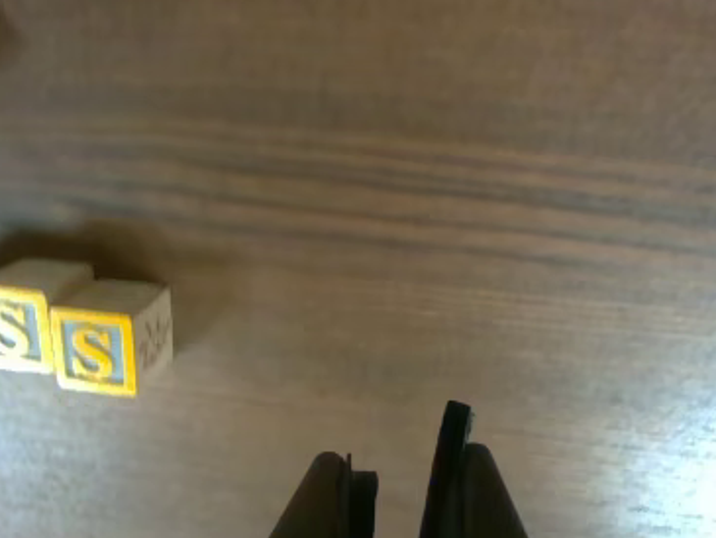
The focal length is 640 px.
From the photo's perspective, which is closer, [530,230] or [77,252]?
[530,230]

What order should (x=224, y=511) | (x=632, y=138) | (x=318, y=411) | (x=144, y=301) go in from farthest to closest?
1. (x=224, y=511)
2. (x=318, y=411)
3. (x=144, y=301)
4. (x=632, y=138)

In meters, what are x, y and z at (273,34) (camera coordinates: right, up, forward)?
(-0.027, 0.076, 0.205)

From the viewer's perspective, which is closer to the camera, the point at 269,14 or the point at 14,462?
the point at 269,14

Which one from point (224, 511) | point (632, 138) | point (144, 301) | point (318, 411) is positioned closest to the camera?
point (632, 138)

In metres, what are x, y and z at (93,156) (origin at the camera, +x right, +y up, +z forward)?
(-0.095, 0.041, 0.228)

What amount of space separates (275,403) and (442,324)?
0.238ft

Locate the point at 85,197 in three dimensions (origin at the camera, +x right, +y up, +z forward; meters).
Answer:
(-0.100, 0.026, 0.233)

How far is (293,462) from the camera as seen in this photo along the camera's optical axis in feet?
0.837

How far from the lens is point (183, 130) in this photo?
22.0 cm

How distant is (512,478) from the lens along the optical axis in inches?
9.52

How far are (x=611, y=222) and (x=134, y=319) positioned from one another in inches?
6.33

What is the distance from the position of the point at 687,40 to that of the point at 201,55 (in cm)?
15.3

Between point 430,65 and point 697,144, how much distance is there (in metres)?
0.087

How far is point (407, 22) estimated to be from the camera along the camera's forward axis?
0.650 ft

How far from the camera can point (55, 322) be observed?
216 mm

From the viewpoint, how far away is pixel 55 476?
27.6cm

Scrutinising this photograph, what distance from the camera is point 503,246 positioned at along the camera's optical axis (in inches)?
8.48

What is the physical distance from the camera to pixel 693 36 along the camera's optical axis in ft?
0.613

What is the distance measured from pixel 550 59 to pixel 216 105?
0.360ft

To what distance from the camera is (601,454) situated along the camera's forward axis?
23.3cm

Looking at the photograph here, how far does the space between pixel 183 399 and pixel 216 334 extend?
0.109 feet

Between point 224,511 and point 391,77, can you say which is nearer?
point 391,77
